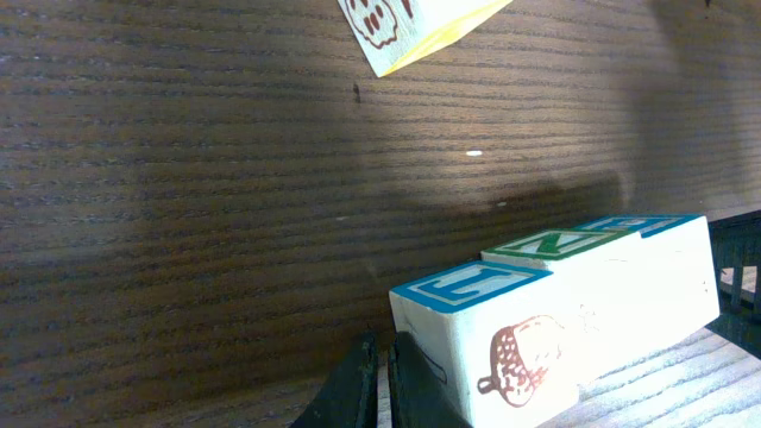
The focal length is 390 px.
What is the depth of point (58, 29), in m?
0.074
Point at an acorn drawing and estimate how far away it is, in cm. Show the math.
Pixel: (527, 351)
Endpoints: (505, 400), (539, 315)
Span in pixels = √((539 − 505)² + (400 − 315)²) = 92 px
Real span ≈ 2.0 cm
Depth = focal length × real span / span in pixels = 390 × 2.0 / 92 = 8.5 cm
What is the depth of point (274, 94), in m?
0.091
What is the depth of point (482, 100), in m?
0.116
